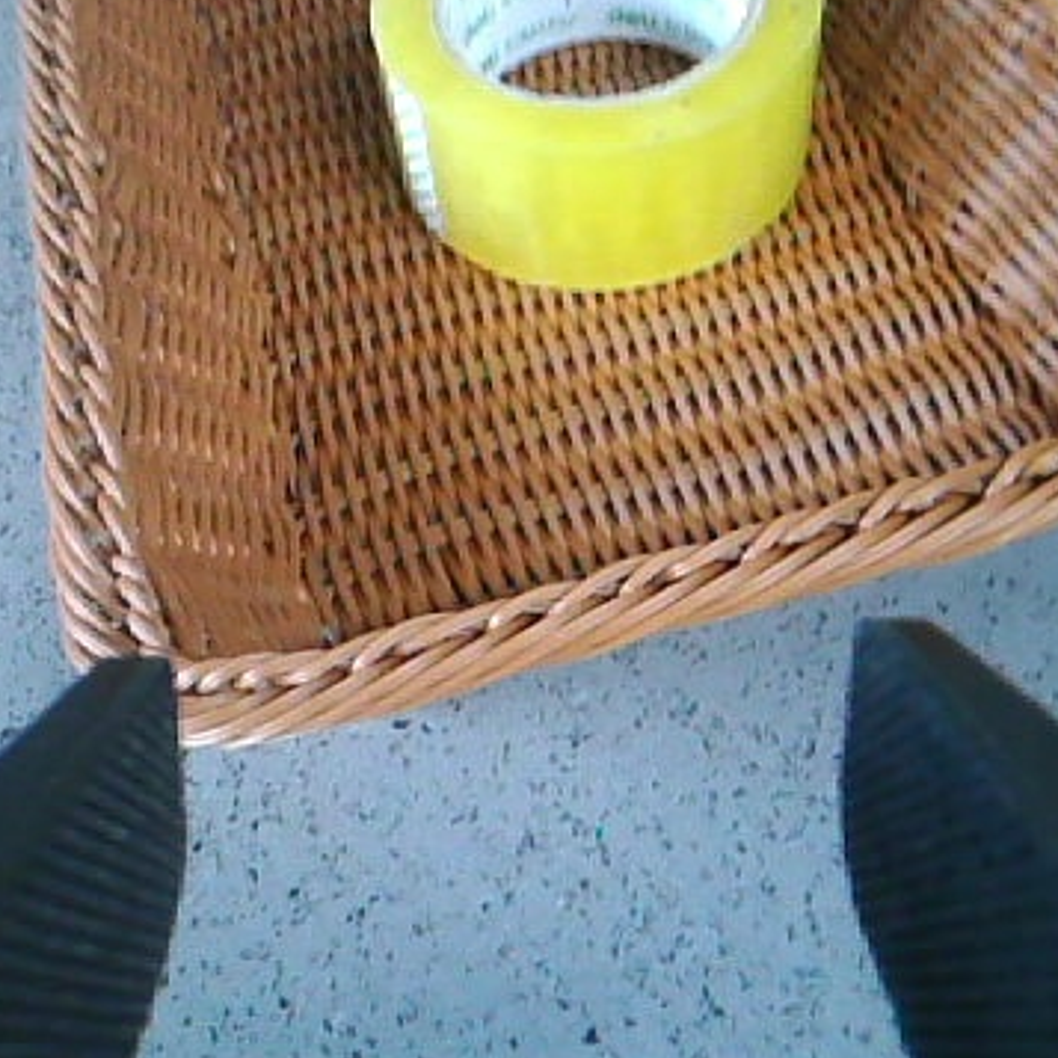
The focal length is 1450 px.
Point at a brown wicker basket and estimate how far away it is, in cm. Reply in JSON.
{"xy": [366, 478], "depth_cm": 33.2}
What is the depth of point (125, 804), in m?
0.102
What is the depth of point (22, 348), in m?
0.379
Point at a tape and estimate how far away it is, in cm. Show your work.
Pixel: (570, 191)
Edge pixels: (383, 72), (813, 72)
Size in the image = 813 - 383 = 430 px
Physical size ≈ 10.1 cm
Distance = focal length * physical size / size in the image = 1450 * 10.1 / 430 = 34.1 cm
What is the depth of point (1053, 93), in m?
0.332
